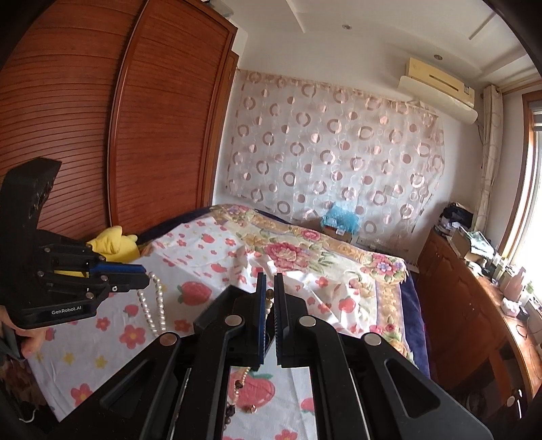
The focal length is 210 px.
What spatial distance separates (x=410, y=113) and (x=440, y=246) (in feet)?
4.197

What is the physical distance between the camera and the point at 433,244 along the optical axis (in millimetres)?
1588

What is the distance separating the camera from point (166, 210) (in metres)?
1.146

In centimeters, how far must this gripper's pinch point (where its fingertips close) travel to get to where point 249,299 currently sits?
3.3

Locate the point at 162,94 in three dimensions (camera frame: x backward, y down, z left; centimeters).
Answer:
(-77.9, -66.9, 53.8)

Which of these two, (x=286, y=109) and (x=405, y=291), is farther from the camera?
(x=286, y=109)

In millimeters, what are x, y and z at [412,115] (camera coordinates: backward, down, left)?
(-1426, -1075, -1355)

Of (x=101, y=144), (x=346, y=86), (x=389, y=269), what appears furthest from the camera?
(x=346, y=86)

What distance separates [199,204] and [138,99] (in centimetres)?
89.8

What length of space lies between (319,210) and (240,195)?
91.0cm

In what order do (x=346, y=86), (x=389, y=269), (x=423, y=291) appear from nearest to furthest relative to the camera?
(x=389, y=269) < (x=423, y=291) < (x=346, y=86)

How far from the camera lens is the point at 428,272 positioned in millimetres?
1531

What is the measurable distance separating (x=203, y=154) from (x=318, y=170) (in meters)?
1.166

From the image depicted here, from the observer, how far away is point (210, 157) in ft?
4.500

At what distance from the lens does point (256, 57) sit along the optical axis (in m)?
1.767

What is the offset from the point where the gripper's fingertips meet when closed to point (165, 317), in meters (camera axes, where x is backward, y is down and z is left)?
(-0.224, 0.142, 0.210)

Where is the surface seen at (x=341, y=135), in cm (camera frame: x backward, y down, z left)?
(-178.7, -89.3, -68.7)

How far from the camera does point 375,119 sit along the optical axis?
63.22 inches

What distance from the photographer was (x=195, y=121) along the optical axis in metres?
1.100

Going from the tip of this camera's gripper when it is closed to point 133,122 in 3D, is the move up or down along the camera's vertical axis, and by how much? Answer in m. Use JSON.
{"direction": "up", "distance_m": 0.520}

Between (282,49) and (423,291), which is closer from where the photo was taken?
(423,291)

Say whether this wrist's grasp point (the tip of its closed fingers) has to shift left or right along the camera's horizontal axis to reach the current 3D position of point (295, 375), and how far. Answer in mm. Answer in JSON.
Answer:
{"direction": "right", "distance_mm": 43}

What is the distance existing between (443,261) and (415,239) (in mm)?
503

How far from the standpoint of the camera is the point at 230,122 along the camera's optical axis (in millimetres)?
2118

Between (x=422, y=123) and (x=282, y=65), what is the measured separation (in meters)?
1.559

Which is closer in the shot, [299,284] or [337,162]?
[299,284]

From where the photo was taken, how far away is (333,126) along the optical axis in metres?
1.781
